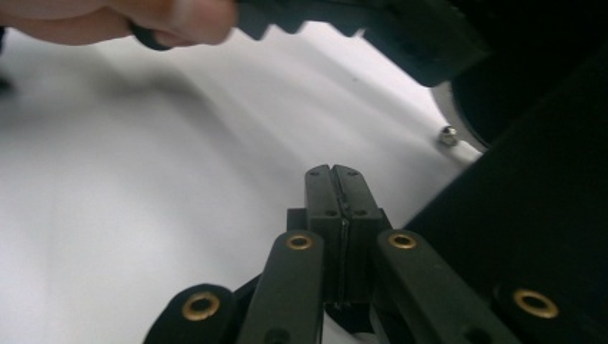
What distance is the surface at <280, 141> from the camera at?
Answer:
16.4 cm
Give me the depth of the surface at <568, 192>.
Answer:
9.3 cm
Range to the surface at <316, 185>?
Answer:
9.3 cm
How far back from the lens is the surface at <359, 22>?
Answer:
9.7 cm
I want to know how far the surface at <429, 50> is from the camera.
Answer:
9.9 cm
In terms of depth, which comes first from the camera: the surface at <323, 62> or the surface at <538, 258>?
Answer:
The surface at <538, 258>
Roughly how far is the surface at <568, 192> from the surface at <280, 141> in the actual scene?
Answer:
11.8 cm
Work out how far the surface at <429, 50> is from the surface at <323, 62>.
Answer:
11.9 cm
